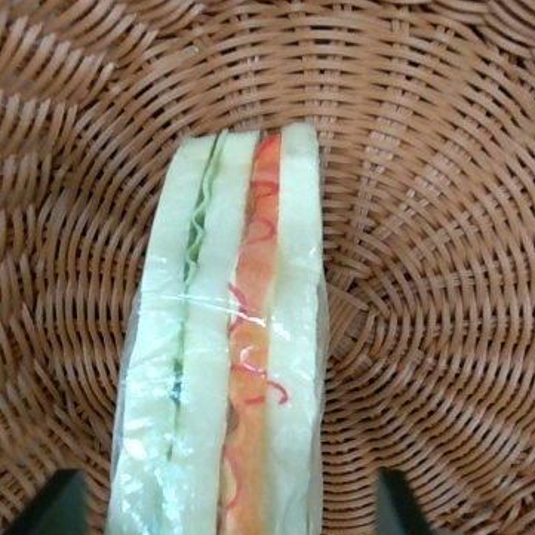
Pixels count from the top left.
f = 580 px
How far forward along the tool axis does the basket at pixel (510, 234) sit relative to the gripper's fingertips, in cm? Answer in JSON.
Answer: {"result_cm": 5.3}
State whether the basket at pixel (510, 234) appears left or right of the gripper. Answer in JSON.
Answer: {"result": "right"}
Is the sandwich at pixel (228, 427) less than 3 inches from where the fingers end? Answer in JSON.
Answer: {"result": true}
